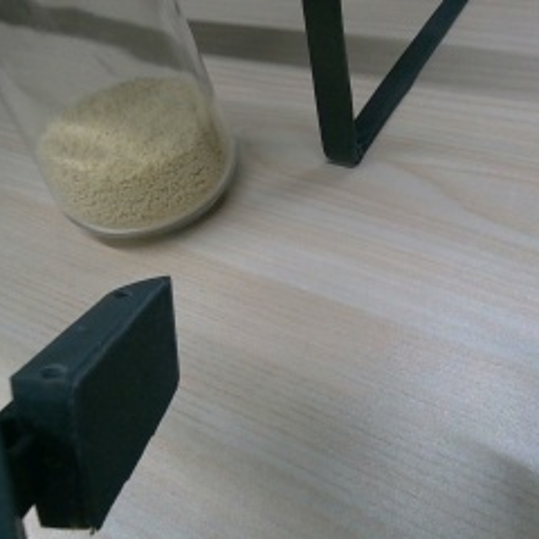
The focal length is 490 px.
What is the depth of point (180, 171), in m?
0.117
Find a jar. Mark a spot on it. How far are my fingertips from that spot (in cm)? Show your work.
Where the fingertips would meet: at (360, 307), depth ≈ 11.2 cm
Jar: at (93, 66), depth ≈ 9.8 cm
Ahead = object depth - fingertip depth = 9.8 - 11.2 = -1.4 cm
Right of the fingertips ≈ -5.5 cm
Down from the fingertips ≈ -5.0 cm
Distance = sqrt(ahead^2 + right^2 + down^2) = sqrt((-1.4)^2 + (-5.5)^2 + (-5.0)^2) = 7.6 cm
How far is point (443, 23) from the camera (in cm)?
19.9
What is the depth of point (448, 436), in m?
0.087
